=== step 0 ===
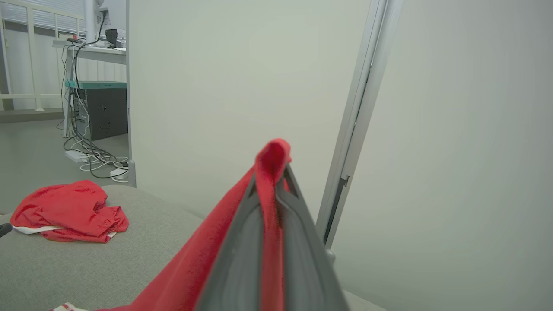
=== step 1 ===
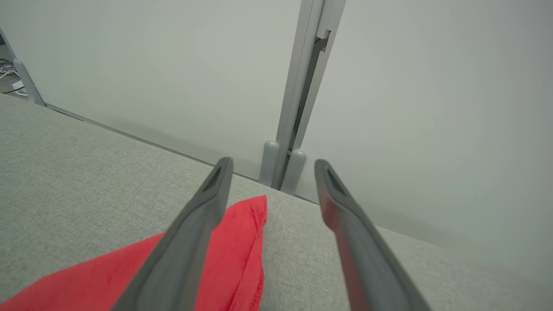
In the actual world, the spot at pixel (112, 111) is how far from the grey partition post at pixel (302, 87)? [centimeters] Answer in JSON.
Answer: {"estimate_cm": 61.4}
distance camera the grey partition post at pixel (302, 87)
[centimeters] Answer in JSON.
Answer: {"estimate_cm": 42.4}
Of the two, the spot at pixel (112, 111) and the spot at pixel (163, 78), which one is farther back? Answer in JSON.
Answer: {"estimate": "spot at pixel (112, 111)"}
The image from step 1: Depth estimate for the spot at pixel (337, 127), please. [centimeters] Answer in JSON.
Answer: {"estimate_cm": 43.6}
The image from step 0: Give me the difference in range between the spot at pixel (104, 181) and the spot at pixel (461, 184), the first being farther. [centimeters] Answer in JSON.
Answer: {"estimate_cm": 77.1}
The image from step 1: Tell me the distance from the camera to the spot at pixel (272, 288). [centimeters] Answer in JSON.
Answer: {"estimate_cm": 16.9}
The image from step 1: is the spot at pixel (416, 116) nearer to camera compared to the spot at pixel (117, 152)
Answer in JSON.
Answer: {"estimate": false}
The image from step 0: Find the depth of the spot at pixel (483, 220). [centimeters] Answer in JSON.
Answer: {"estimate_cm": 46.4}
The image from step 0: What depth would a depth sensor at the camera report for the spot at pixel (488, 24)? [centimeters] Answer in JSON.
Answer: {"estimate_cm": 39.9}
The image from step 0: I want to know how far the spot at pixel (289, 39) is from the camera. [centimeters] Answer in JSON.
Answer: {"estimate_cm": 59.4}
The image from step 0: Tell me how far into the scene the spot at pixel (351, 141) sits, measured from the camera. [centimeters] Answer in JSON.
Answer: {"estimate_cm": 57.9}
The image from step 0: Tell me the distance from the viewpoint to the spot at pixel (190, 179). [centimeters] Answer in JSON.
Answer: {"estimate_cm": 89.8}
